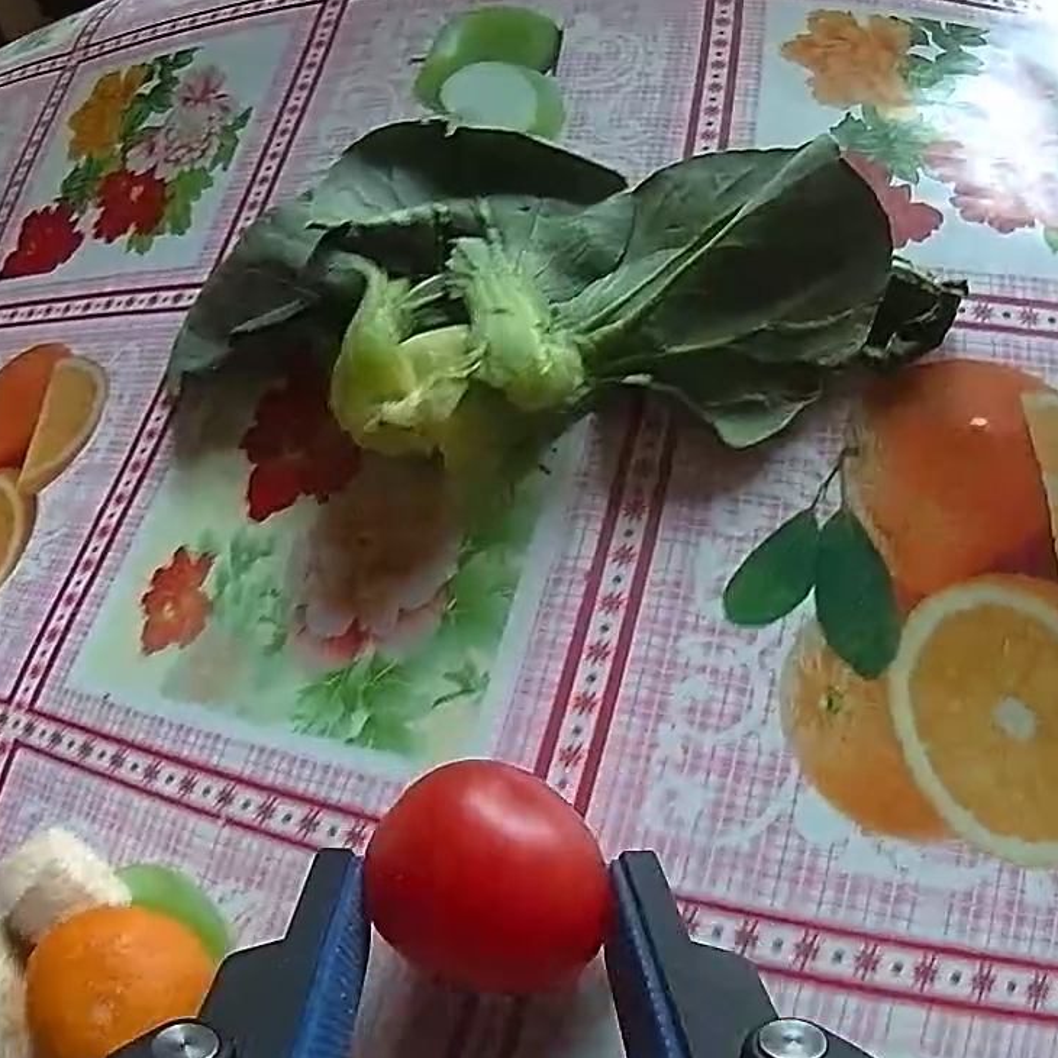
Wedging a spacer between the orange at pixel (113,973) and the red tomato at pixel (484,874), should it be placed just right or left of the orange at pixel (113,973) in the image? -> Right.
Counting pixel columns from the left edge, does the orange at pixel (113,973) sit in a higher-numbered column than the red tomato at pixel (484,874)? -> No.
